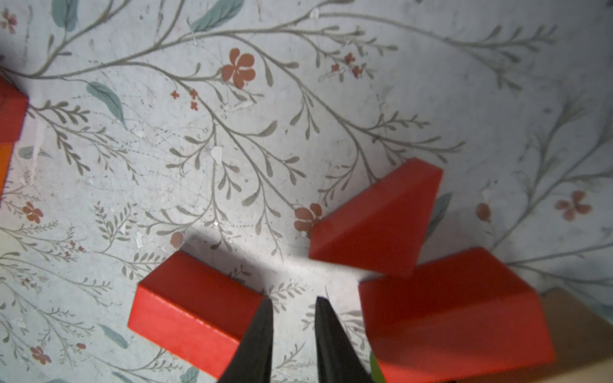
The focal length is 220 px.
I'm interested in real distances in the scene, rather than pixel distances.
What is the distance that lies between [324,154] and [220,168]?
5.4 centimetres

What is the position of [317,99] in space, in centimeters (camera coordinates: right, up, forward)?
(0.5, 3.9, 9.8)

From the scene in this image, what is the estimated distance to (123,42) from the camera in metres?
0.10

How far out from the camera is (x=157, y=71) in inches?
4.02

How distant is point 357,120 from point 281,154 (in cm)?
3.8

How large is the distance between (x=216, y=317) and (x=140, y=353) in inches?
4.04

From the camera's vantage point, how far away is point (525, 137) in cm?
9.3

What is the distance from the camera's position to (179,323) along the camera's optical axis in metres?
0.10

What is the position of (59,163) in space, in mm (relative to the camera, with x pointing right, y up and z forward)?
(-146, 15, 122)

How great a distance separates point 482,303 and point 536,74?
0.272ft

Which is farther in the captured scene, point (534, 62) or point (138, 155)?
point (138, 155)

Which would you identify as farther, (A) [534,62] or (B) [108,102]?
(B) [108,102]

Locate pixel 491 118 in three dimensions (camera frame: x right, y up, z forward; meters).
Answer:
(0.075, 0.028, 0.092)

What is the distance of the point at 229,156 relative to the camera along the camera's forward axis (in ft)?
0.36

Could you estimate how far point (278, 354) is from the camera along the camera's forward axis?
5.45 inches

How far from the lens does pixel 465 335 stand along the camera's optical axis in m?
0.09

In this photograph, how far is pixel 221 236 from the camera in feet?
0.40

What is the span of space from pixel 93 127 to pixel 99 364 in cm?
17.0

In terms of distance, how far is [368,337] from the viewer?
0.09 m

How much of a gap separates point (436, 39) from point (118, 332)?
0.25 meters
